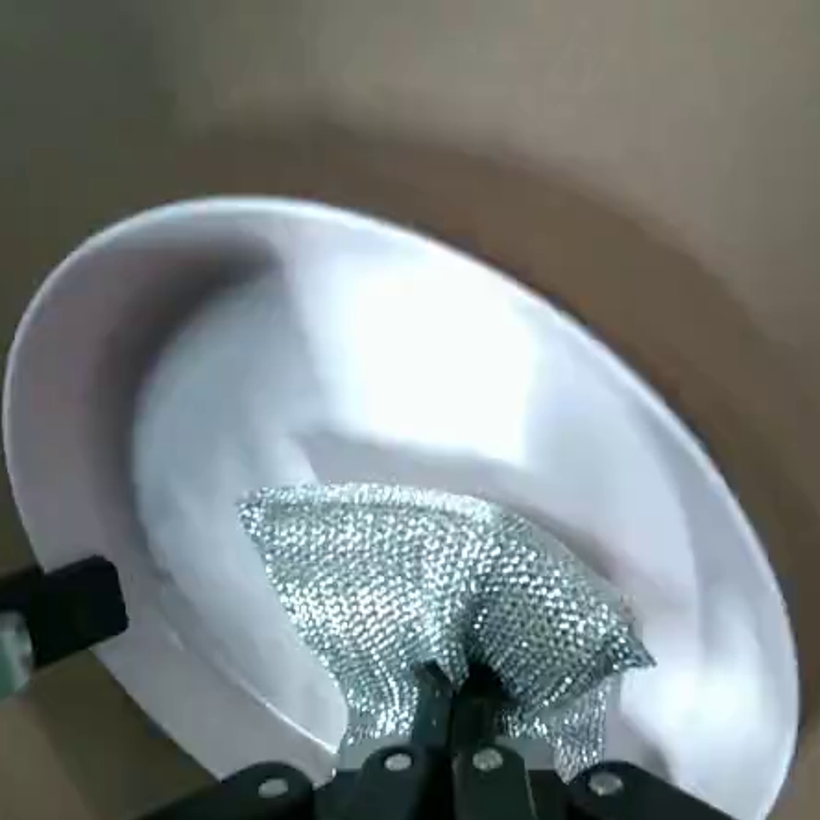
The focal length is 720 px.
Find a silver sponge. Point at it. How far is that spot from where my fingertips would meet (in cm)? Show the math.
Where the fingertips would meet: at (465, 697), depth ≈ 15.6 cm
Silver sponge: at (447, 591), depth ≈ 14.2 cm
Ahead = object depth - fingertip depth = 14.2 - 15.6 = -1.4 cm
Right of the fingertips ≈ -0.3 cm
Down from the fingertips ≈ -2.6 cm
Total distance = √(ahead² + right² + down²) = √((-1.4)² + (-0.3)² + (-2.6)²) = 3.0 cm
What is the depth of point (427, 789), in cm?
10.4
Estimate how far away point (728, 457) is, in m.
0.124
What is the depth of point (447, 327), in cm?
13.1
